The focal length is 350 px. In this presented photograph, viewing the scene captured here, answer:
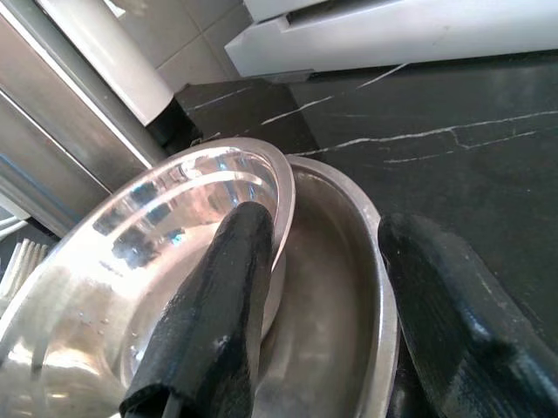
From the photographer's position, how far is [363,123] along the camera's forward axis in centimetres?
24.3

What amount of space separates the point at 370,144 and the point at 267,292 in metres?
0.162

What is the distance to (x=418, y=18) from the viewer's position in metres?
0.278

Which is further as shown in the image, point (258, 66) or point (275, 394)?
point (258, 66)

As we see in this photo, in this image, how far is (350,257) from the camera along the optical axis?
0.141 meters

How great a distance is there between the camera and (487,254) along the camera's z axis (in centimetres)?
13.6

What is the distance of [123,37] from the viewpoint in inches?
14.42

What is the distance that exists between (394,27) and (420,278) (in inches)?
11.34

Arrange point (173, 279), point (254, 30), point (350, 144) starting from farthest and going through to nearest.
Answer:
point (254, 30)
point (350, 144)
point (173, 279)

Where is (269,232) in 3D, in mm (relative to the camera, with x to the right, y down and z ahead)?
(-3, 8, 92)

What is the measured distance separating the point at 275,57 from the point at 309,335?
1.268 feet

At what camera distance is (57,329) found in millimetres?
164

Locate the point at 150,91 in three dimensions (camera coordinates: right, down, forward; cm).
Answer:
(-14.3, -12.2, 38.7)

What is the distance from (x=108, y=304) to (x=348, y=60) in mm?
311

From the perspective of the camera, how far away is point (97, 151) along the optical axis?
0.866ft

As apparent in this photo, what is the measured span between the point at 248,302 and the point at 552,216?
0.436 ft

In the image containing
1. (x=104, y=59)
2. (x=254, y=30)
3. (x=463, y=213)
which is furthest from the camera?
(x=254, y=30)

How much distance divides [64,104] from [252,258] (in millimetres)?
241

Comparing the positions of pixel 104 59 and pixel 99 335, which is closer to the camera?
pixel 99 335

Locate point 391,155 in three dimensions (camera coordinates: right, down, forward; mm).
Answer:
(65, -26, 203)

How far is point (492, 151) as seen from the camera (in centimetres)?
17.0

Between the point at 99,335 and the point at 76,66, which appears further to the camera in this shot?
the point at 76,66

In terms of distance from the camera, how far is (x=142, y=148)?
0.933 feet
